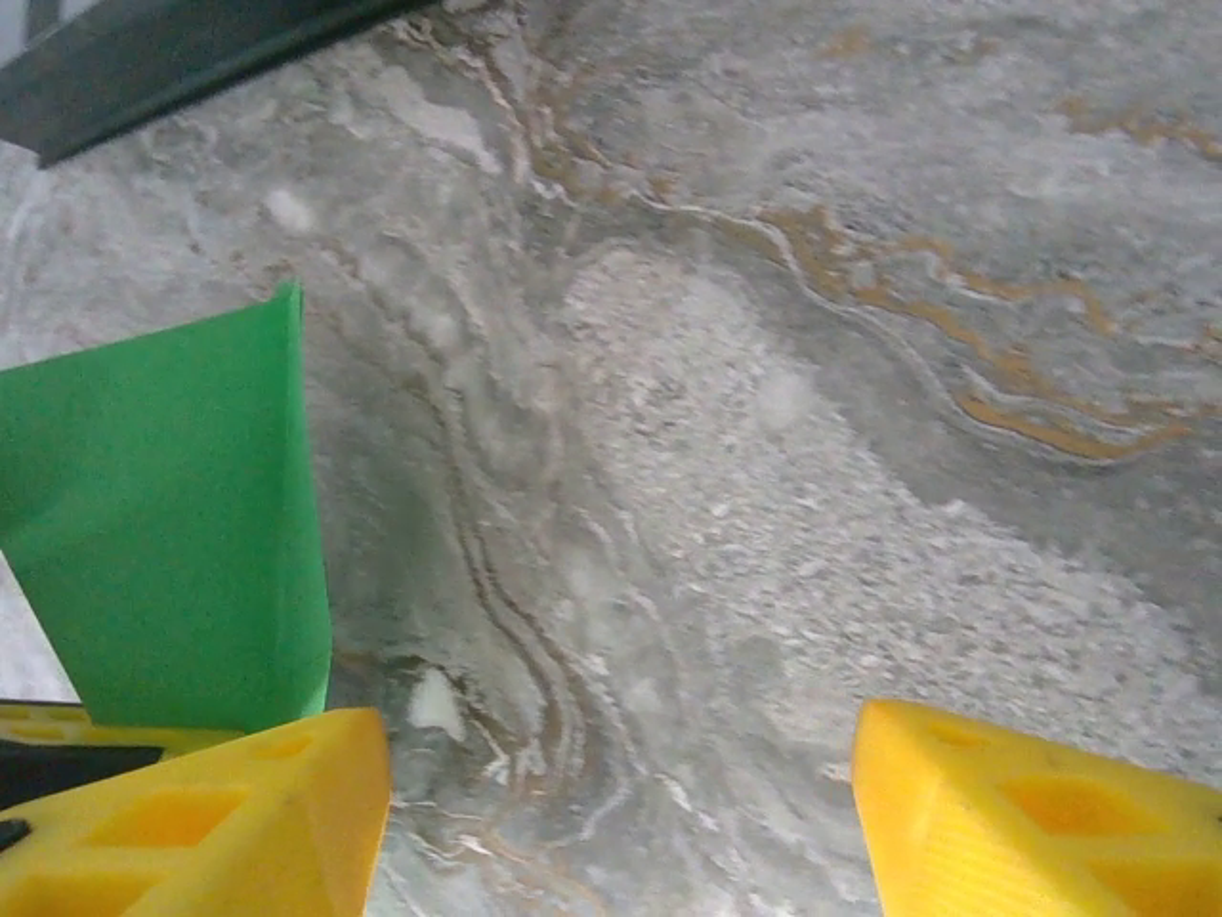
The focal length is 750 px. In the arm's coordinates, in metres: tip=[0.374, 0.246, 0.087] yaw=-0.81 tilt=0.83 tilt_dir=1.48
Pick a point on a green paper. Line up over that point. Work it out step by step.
Green paper: at (163, 549)
Spot straight below the gripper: (815, 676)
Error right in the image ≈ -0.131 m
Error up in the image ≈ 0.028 m
Image right, in the arm's axes = (cos(yaw), sin(yaw)) = (cos(-0.81), sin(-0.81)) = (0.689, -0.724)
Image up, in the arm's axes = (-sin(yaw), cos(yaw)) = (0.724, 0.689)
Move = error right × image right + error up × image up = -0.131 × (0.689, -0.724) + 0.028 × (0.724, 0.689) = (-0.070, 0.114) m
Target = tip + move = (0.374, 0.246) + (-0.070, 0.114) = (0.304, 0.360) m
Length of the move = √((-0.070)² + 0.114²) = 0.134 m
Lined up before moving (within 0.02 m)? 0.134 ≥ 0.02, so no
